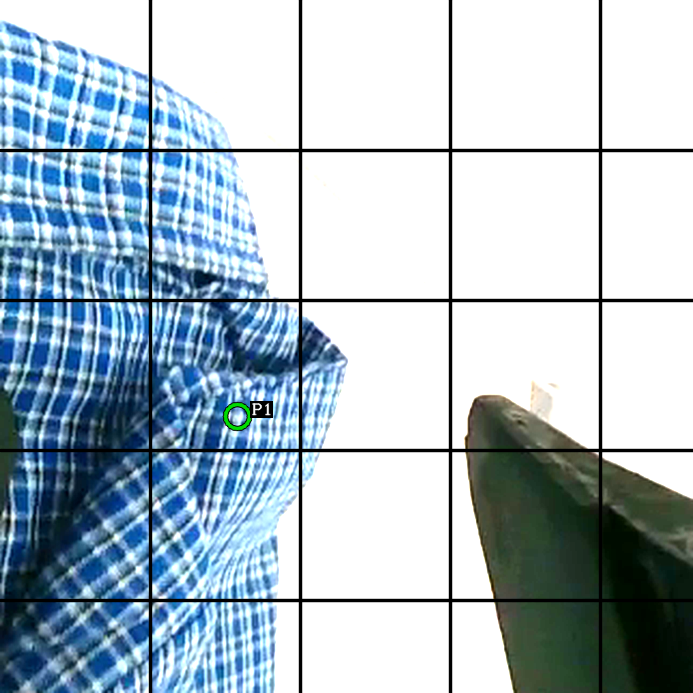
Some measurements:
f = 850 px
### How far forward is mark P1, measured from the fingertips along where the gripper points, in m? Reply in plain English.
Something like 0.013m.

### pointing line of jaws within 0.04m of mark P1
yes

